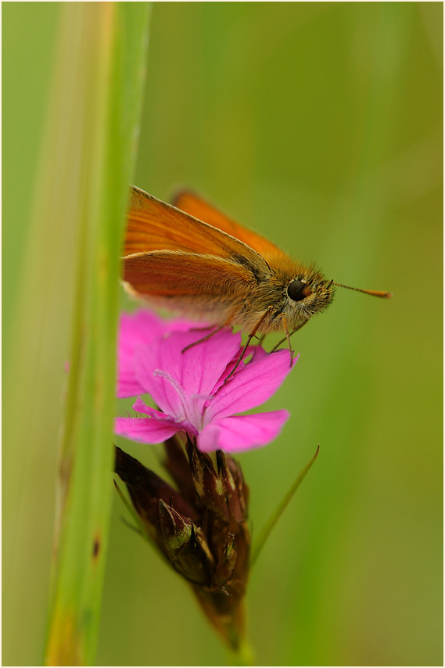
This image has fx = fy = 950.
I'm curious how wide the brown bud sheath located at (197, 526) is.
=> That'd be about 0.7 centimeters.
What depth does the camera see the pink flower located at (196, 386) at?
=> About 7.3 centimeters.
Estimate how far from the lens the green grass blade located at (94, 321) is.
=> About 5.6 centimeters from the camera.
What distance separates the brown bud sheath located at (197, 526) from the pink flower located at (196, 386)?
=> Around 1.1 centimeters.
